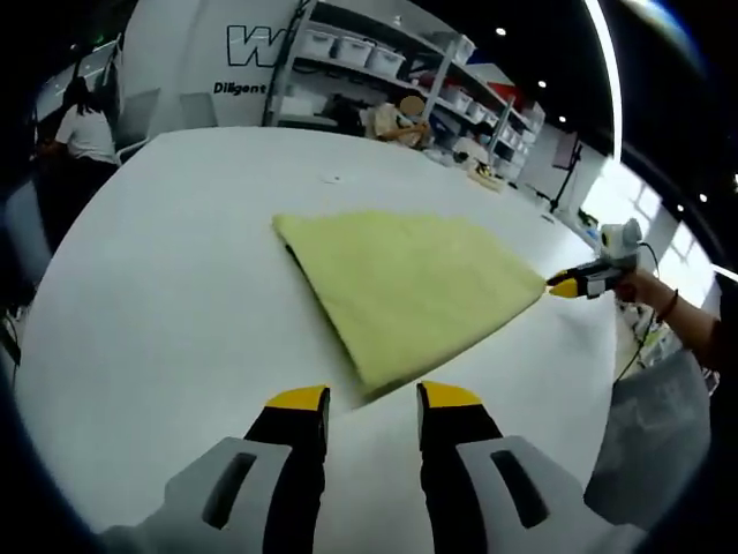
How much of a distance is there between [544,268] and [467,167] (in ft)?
3.288

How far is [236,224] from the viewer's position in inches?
9.45

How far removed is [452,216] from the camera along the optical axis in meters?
0.470

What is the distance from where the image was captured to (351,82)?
2064mm

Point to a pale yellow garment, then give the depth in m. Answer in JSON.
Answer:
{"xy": [404, 283], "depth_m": 0.239}

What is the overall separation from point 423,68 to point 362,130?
57.57 inches

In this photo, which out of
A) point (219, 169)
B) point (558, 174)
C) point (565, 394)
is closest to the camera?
point (565, 394)

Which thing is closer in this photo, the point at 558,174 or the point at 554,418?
the point at 554,418

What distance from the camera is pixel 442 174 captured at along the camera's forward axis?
82.0 cm

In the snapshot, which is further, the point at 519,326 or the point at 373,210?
the point at 373,210

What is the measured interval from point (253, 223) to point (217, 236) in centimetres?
4.7

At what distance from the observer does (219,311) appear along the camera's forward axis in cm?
15.6

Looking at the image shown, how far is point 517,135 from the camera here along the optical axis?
324.7 centimetres

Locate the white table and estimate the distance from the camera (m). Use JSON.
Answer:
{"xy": [173, 266], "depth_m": 0.167}

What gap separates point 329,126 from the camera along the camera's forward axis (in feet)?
5.926

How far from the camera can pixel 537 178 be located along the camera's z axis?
3.866 metres

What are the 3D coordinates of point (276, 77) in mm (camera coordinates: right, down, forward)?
(-941, -1901, 1620)

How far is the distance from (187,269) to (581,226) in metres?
3.922

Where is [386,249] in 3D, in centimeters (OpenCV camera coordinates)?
(1.4, -3.0, 27.5)
